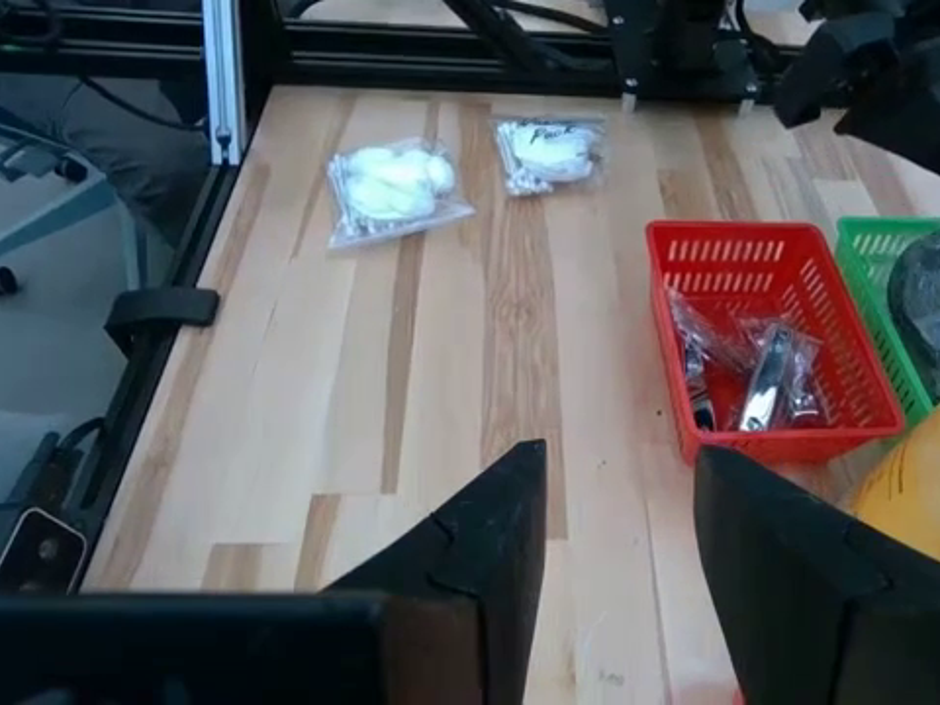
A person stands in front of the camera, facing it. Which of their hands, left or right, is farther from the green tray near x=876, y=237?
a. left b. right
b.
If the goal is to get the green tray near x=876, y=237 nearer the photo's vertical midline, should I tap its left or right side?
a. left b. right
b.
